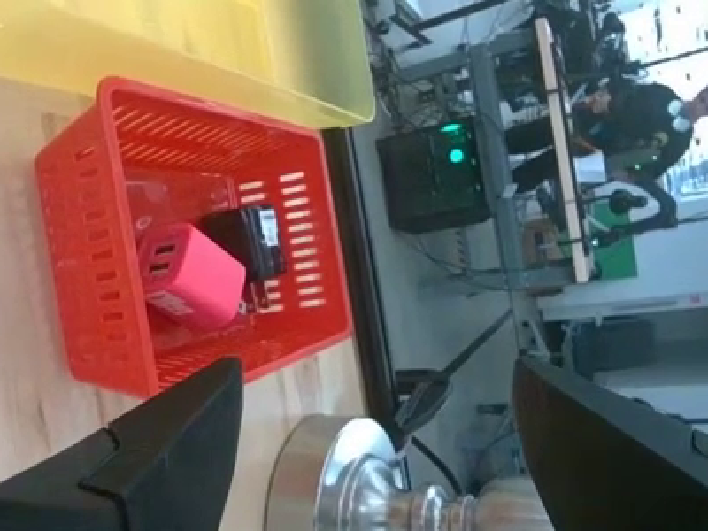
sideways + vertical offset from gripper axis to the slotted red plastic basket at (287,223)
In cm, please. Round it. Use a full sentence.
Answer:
The gripper should go 3 cm to the left and 3 cm down.
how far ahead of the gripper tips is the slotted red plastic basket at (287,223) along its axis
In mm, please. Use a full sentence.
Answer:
Ignoring sideways offset, the slotted red plastic basket at (287,223) is ahead of the fingertips along the gripper's pointing direction by 213 mm.
